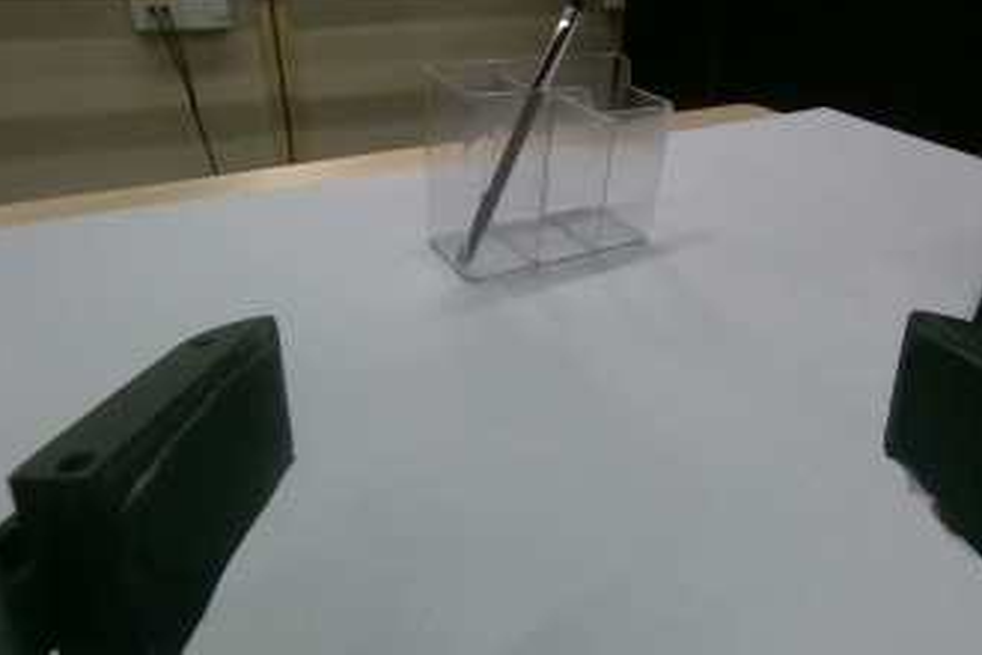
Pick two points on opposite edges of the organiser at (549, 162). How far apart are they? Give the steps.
Physical size ≈ 13.3 cm
Opposite edges: (426, 172), (661, 161)
Size in pixels = √((661 - 426)² + (172 - 161)²) = 235 px
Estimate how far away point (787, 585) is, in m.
0.203
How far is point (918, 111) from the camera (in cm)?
115.5
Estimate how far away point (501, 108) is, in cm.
30.1
